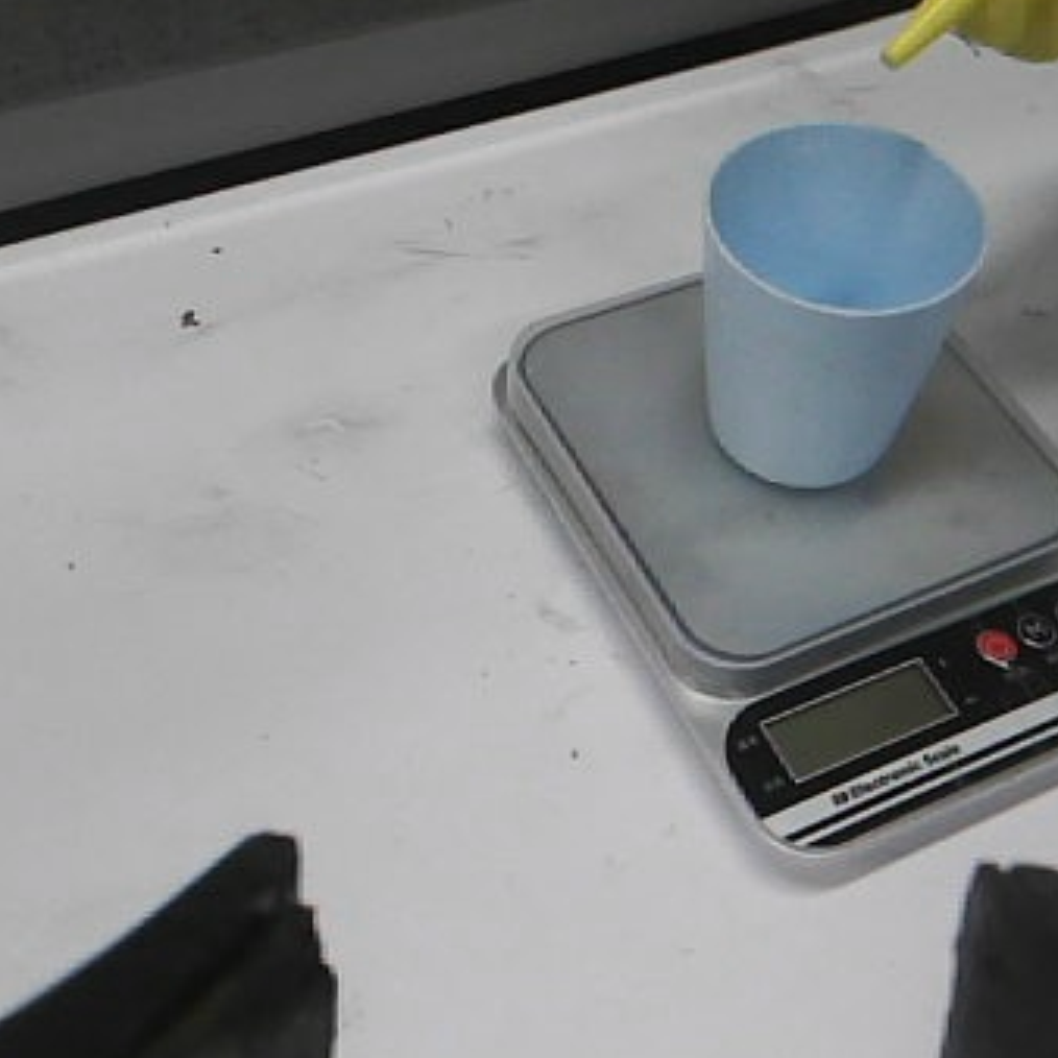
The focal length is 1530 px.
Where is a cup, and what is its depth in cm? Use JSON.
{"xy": [840, 226], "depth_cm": 44.3}
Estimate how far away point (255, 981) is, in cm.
10.1
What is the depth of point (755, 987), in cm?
40.1
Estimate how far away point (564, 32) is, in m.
0.61
